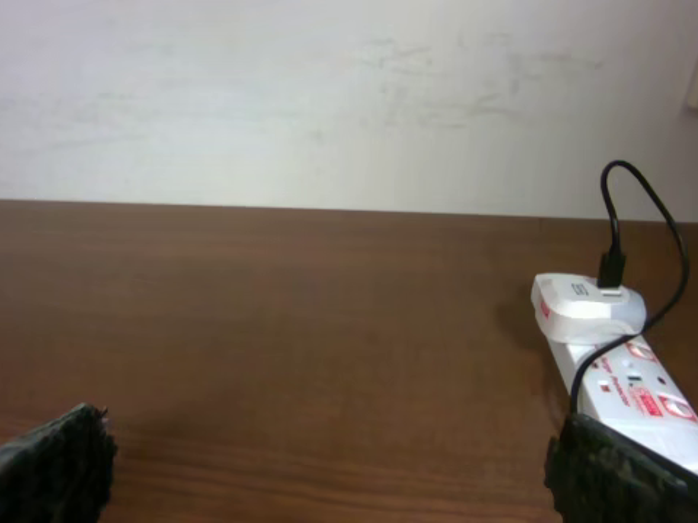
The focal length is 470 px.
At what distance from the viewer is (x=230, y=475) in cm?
27.9

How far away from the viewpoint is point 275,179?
61.4 centimetres

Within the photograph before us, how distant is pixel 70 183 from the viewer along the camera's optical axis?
2.112 feet

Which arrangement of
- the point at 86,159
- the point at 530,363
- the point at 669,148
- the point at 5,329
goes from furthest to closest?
1. the point at 86,159
2. the point at 669,148
3. the point at 5,329
4. the point at 530,363

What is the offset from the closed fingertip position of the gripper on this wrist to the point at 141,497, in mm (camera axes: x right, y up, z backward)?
(-116, -101, -171)

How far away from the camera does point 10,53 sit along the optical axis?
22.24 inches

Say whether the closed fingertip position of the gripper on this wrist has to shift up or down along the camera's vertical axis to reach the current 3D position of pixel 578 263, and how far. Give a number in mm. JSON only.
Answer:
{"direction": "up", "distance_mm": 32}

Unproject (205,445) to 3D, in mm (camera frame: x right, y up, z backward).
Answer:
(-91, -117, -297)

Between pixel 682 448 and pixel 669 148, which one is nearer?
pixel 682 448

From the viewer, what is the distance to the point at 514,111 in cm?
54.7

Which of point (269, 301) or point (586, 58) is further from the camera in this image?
point (586, 58)

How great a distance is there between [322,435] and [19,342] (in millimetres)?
274

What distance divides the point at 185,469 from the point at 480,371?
0.715 feet

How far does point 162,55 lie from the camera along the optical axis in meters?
0.552

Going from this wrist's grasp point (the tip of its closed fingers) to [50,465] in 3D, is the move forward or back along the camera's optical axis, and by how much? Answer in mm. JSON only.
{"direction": "back", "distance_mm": 20}

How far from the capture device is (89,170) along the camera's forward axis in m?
0.631

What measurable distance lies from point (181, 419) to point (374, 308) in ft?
0.623

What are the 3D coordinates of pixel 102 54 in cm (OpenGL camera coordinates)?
(-29.8, 25.1, -55.7)

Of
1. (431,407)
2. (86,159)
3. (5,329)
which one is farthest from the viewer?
(86,159)

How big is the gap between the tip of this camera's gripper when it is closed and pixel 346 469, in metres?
0.210

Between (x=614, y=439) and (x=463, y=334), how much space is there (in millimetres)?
325

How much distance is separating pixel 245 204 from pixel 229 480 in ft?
1.377

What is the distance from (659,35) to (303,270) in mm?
446

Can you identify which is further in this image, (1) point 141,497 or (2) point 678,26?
(2) point 678,26

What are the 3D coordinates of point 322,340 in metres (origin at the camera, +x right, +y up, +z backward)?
(-0.022, -0.065, -0.391)

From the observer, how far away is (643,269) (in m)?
0.491

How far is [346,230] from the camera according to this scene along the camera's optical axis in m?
0.572
